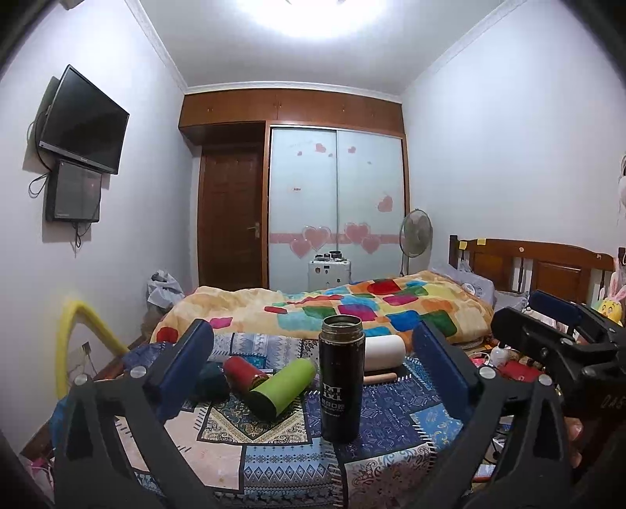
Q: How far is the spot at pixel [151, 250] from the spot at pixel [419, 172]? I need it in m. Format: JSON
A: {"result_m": 2.69}
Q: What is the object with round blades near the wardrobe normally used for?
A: Blowing air to cool people
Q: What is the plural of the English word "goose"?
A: Geese
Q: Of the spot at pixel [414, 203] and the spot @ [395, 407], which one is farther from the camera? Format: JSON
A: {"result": "spot at pixel [414, 203]"}
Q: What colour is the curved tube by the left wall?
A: Yellow
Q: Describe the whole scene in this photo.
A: This is a bedroom with white walls, a screen mounted on the left and a wardrobe with sliding doors at the back. A bed with a colourful cover and a wooden headboard stands in the middle of the room. In front of it, several cylindrical items rest on a patterned cloth, with dark gripper parts at both sides of the view.
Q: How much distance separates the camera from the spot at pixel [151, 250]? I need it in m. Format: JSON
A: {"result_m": 1.76}
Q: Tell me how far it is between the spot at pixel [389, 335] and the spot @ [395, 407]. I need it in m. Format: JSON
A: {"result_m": 0.19}
